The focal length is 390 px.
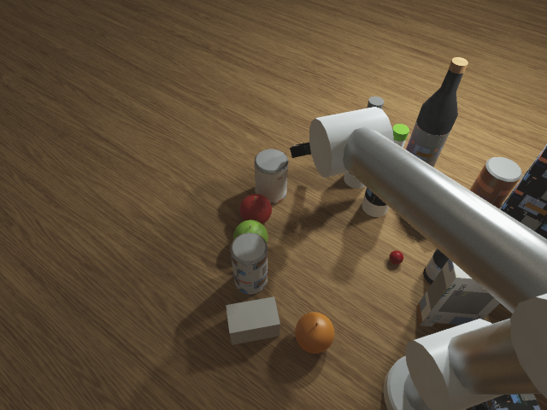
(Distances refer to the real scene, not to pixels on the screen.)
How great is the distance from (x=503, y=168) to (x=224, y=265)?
2.061ft

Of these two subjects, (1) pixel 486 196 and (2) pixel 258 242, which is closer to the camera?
(2) pixel 258 242

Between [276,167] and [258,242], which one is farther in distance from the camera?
[276,167]

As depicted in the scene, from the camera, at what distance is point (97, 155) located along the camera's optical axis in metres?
1.008

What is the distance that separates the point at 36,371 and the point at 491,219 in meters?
0.734

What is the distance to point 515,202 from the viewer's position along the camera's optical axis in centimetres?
68.5

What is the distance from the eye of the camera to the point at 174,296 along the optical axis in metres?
0.762

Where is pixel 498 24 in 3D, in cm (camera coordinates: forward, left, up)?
(148.0, -84.9, 68.2)

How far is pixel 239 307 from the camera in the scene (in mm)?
692

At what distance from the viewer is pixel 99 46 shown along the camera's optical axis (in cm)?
134.4

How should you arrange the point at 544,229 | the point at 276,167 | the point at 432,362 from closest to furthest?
1. the point at 432,362
2. the point at 544,229
3. the point at 276,167

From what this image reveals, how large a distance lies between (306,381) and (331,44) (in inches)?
44.08

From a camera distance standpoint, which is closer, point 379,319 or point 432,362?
point 432,362

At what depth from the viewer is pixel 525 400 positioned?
58.5 centimetres

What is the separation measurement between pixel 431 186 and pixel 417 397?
33.8 centimetres

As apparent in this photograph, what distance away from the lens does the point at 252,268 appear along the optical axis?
2.255 feet

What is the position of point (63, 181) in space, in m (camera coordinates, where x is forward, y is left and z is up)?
(0.949, 0.507, 0.057)

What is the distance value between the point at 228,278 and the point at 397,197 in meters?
0.422

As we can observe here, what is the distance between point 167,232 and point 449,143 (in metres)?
0.768

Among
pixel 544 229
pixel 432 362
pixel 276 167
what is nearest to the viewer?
pixel 432 362

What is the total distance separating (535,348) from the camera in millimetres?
318

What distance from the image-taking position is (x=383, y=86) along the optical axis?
1.215m

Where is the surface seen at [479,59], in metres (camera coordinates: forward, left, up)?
(1.322, -0.695, 0.491)
